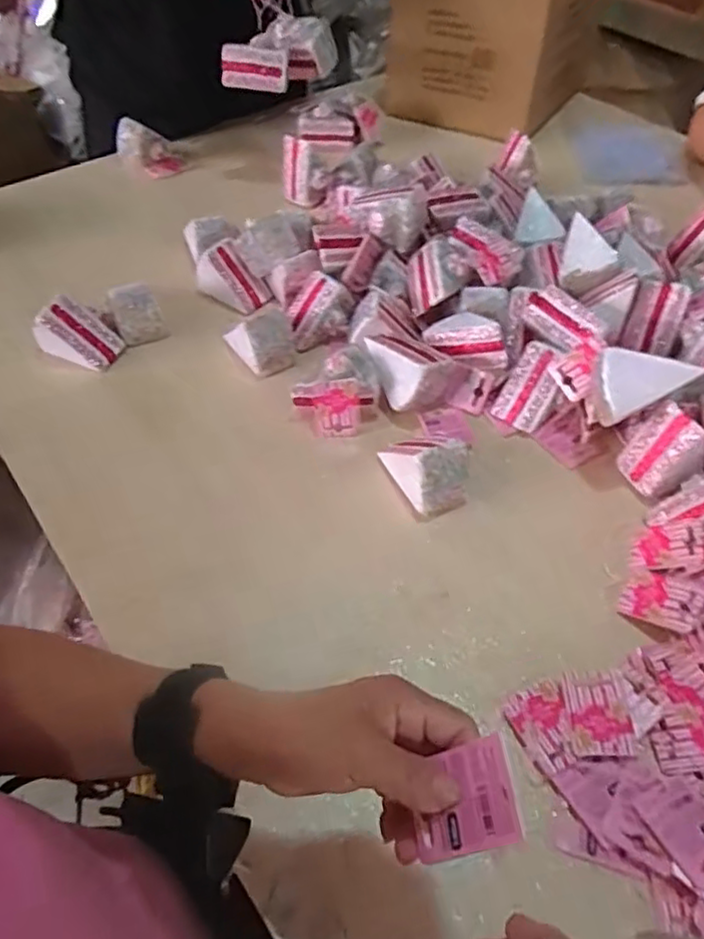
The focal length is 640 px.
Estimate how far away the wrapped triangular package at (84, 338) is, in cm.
72.2
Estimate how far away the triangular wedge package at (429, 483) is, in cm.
60.9
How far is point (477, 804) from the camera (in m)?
0.304
